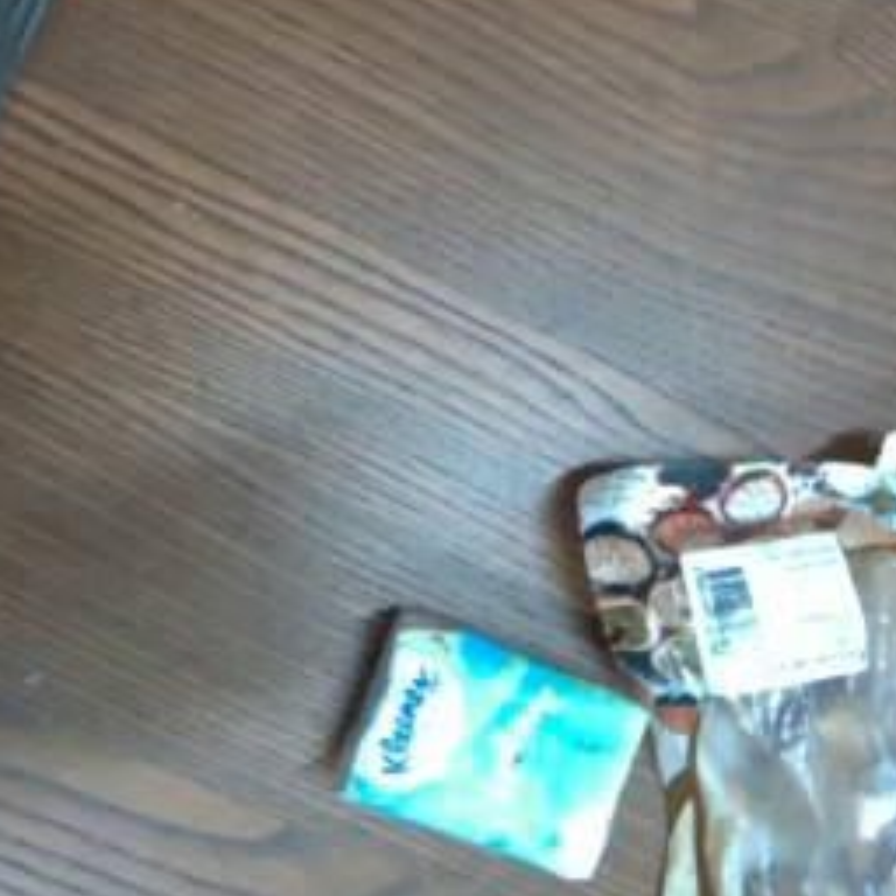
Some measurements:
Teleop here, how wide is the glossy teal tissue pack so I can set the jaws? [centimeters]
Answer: 5.2 cm
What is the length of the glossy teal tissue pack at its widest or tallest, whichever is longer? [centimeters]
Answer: 7.6 cm
